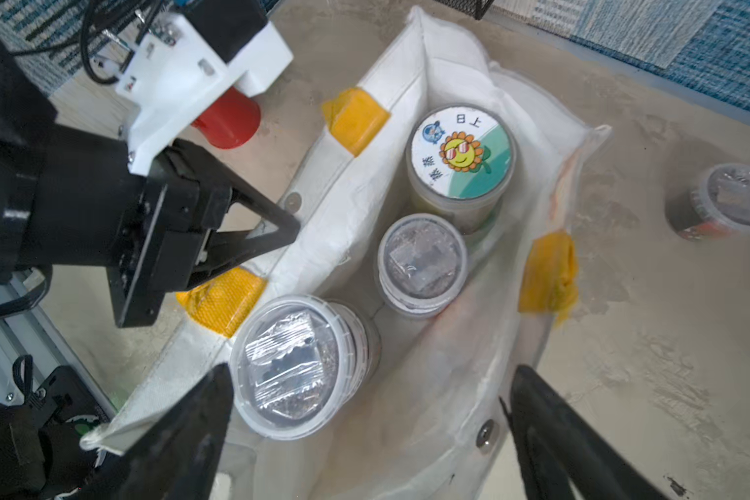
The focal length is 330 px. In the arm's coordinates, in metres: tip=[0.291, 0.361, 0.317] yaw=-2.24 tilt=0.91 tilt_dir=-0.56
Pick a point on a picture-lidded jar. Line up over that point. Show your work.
Picture-lidded jar: at (462, 149)
Spot straight below the gripper: (410, 376)
Error right in the picture: about 0.052 m
Error up in the picture: about 0.151 m
Picture right, in the arm's axes = (cos(yaw), sin(yaw)) = (cos(-2.24), sin(-2.24)) = (-0.620, -0.784)
Picture up, in the arm's axes = (-sin(yaw), cos(yaw)) = (0.784, -0.620)
Move = error right * picture right + error up * picture up = 0.052 * (-0.620, -0.784) + 0.151 * (0.784, -0.620) = (0.086, -0.134) m
Target = tip + move = (0.291, 0.361) + (0.086, -0.134) = (0.377, 0.227) m
Length of the move = sqrt(0.086^2 + (-0.134)^2) = 0.159 m
Lined up before the move (within 0.02 m)? 0.159 >= 0.02, so no
